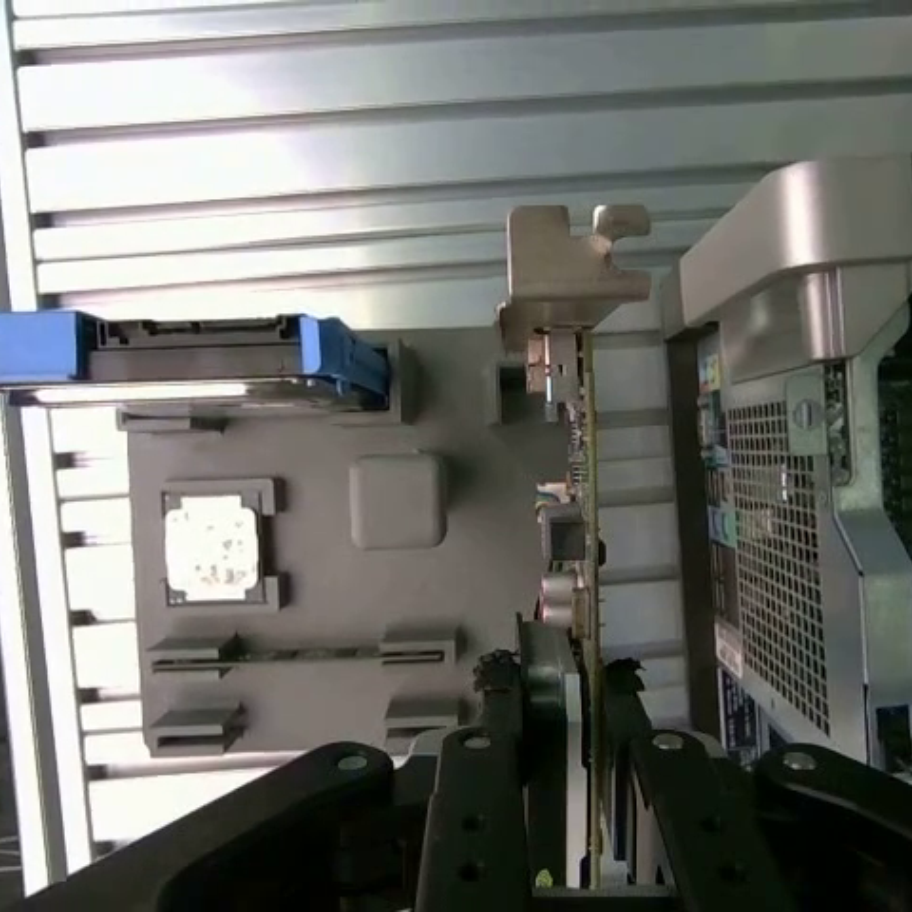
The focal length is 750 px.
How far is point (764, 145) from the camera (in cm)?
37.2
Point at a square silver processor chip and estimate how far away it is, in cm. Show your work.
Pixel: (211, 542)
Edges: (211, 496), (211, 601)
Size in pixels = 601 - 496 = 105 px
True size ≈ 5.0 cm
Distance from the camera = focal length · true size / size in pixels = 750 · 5.0 / 105 = 35.7 cm
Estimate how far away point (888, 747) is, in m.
0.214
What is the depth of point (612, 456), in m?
0.379
